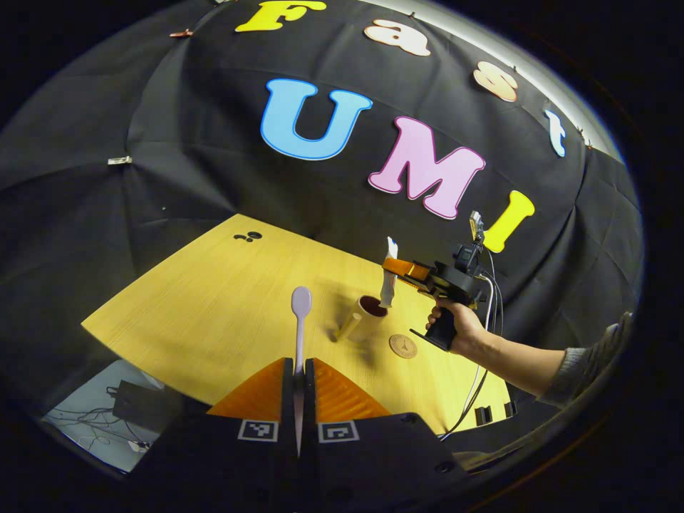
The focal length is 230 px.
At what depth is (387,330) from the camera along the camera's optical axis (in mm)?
589

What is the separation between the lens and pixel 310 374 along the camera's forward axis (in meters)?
0.113

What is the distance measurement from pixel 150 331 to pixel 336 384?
402 millimetres

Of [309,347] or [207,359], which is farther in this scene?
[309,347]

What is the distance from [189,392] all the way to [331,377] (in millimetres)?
310

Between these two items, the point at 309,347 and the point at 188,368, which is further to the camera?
the point at 309,347

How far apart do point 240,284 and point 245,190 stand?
432mm

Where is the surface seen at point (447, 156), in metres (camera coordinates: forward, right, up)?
(0.645, 0.369, 0.376)

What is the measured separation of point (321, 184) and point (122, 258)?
2.595 ft

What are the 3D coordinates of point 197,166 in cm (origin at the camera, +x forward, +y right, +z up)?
(63.0, -49.2, 37.4)

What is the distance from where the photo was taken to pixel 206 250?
575mm

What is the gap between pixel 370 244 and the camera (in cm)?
87.3

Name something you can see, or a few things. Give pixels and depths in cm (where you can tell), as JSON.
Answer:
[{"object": "cup", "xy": [366, 318], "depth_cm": 47.9}, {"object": "table", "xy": [204, 314], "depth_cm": 39.2}, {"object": "coaster", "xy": [403, 345], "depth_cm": 55.7}, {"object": "toothbrush", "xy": [300, 320]}]

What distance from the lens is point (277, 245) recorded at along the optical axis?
2.488 feet

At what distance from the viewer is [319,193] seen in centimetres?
76.4

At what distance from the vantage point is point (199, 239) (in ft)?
1.987

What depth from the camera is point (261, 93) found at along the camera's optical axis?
525 millimetres
